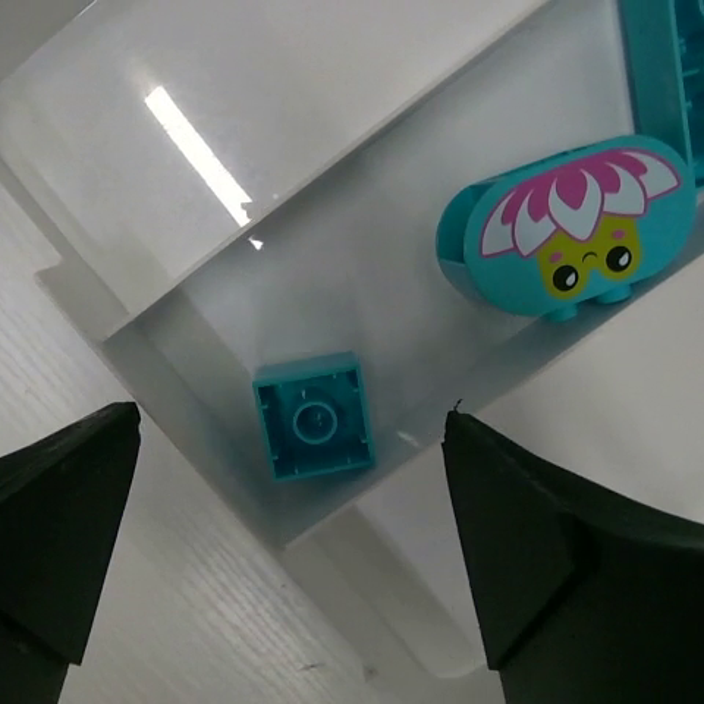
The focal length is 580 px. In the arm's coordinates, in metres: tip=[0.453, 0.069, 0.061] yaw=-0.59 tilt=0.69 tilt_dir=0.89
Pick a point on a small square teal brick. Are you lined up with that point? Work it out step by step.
Small square teal brick: pixel (308, 399)
Going straight down, the gripper lands at: (285, 396)
Gap right in the image ≈ 0.007 m
Gap up in the image ≈ 0.000 m
Image right, in the arm's axes = (cos(yaw), sin(yaw)) = (cos(-0.59), sin(-0.59)) = (0.831, -0.556)
Image up, in the arm's axes = (-sin(yaw), cos(yaw)) = (0.556, 0.831)
Move = gap right × image right + gap up × image up = 0.007 × (0.831, -0.556) + 0.000 × (0.556, 0.831) = (0.006, -0.004) m
Goal = tip + move = (0.453, 0.069) + (0.006, -0.004) = (0.459, 0.065) m
Length of the move = √(0.006² + (-0.004)²) = 0.007 m
Lined up (within 0.02 m)? 0.007 < 0.02, so yes
